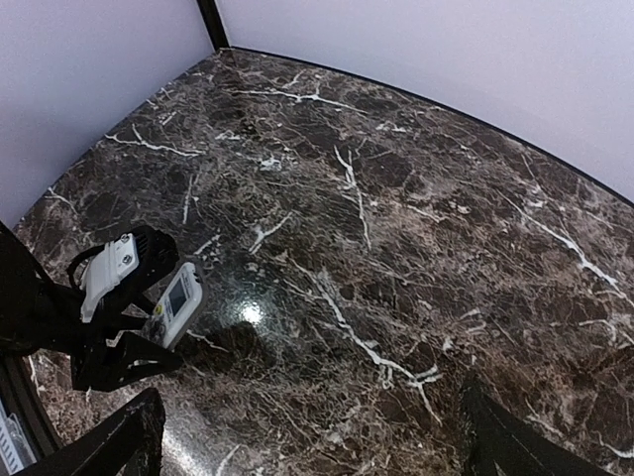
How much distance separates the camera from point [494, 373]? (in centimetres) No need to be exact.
About 27 cm
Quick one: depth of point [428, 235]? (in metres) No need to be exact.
About 0.36 m
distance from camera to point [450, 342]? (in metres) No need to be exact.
About 0.30 m
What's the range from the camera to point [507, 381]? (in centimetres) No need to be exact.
About 27 cm
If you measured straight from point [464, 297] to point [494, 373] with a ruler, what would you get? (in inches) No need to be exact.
About 3 in
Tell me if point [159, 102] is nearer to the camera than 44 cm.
No
